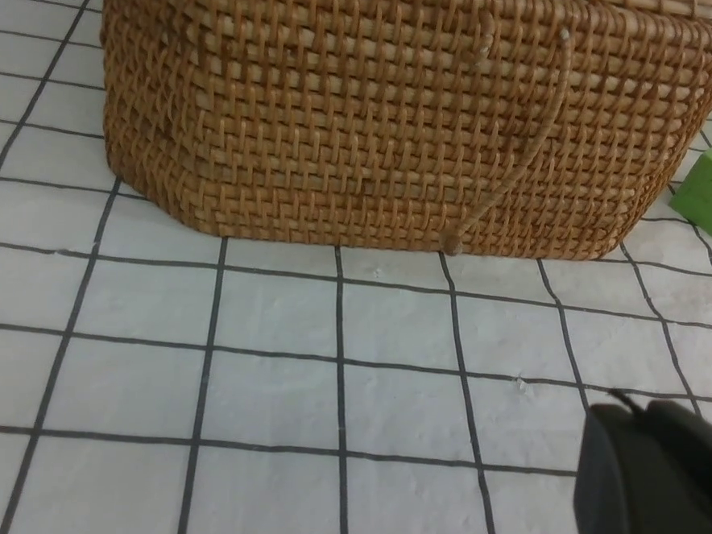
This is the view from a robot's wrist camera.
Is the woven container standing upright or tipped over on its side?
It is standing upright.
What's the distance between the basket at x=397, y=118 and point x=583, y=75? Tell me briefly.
Going straight from the basket at x=397, y=118 to point x=583, y=75 covers 0.072m.
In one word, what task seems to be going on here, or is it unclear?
Unclear
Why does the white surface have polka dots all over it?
It doesn't have polka dots; it has a grid of dark lines.
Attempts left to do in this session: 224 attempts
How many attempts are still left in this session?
There are 224 attempts left.
